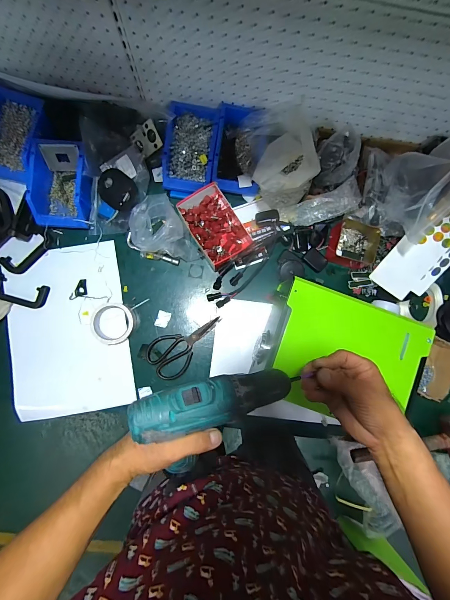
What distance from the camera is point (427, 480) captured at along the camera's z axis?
12.19 inches

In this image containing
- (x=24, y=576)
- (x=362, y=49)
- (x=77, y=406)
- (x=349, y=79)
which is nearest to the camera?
(x=24, y=576)

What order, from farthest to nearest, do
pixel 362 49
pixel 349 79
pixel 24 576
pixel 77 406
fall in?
pixel 77 406 → pixel 349 79 → pixel 362 49 → pixel 24 576

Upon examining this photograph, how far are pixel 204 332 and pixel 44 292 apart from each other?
38.8cm

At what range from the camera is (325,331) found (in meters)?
0.527

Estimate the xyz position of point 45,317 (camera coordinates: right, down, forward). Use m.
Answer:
(-0.421, 0.040, 0.634)

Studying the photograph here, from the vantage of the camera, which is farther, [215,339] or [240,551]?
[215,339]

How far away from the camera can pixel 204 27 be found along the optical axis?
1.550ft

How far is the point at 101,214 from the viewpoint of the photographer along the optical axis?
0.666 metres

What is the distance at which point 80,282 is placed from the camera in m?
0.651

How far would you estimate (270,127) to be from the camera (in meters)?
0.599

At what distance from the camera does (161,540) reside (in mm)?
279

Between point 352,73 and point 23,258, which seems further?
point 23,258

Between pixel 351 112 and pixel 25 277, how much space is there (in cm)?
83.9

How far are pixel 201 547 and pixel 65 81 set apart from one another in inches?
35.58

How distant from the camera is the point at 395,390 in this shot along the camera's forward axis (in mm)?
516

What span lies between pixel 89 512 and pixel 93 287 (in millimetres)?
483

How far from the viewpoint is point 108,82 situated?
0.618m

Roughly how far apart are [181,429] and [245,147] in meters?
0.628

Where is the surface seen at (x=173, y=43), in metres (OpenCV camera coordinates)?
(-0.098, -0.483, 0.511)

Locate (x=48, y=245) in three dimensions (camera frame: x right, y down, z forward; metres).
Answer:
(-0.425, -0.131, 0.654)

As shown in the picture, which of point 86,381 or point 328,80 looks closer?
point 328,80

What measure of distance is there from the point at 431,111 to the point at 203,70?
487 mm
